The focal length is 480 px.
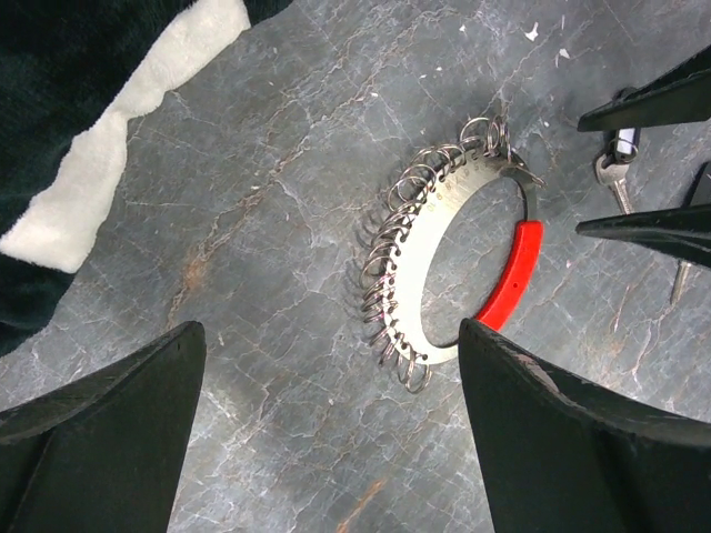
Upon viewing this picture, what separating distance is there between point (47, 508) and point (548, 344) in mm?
304

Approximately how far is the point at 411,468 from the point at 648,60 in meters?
0.30

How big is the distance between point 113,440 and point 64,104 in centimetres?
10.0

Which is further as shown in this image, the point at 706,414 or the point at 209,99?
the point at 706,414

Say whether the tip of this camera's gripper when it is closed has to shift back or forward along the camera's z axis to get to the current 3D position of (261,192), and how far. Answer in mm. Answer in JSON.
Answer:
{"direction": "forward", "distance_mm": 89}

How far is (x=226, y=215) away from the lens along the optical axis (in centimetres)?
23.4

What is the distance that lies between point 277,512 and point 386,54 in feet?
0.84

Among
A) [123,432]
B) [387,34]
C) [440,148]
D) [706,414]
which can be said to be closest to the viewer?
[123,432]

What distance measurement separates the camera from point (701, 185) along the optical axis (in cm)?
34.1

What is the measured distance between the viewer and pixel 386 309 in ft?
0.89

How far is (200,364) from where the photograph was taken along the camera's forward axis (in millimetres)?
139

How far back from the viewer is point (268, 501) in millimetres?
264

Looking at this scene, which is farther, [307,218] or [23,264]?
[307,218]

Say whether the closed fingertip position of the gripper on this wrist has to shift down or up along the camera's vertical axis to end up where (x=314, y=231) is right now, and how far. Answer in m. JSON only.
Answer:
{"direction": "up", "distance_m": 0.037}

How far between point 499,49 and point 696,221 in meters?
0.14

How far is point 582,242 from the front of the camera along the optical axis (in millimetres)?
315

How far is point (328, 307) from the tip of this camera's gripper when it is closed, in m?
0.11

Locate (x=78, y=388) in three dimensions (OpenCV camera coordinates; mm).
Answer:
(-53, 23, 89)

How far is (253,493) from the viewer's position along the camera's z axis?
261 millimetres

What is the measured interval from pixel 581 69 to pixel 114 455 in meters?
0.32

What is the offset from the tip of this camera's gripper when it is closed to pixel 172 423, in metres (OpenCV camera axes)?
(-0.037, 0.020, -0.033)

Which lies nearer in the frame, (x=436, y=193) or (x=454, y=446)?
(x=436, y=193)

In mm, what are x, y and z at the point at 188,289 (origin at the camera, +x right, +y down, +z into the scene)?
(-82, 11, 232)

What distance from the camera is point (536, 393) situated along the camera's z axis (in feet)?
0.30

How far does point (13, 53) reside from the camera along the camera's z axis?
0.11 meters

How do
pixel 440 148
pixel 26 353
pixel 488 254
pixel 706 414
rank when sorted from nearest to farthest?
pixel 26 353, pixel 440 148, pixel 488 254, pixel 706 414

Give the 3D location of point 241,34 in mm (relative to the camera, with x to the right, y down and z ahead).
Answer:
(-54, -109, 224)
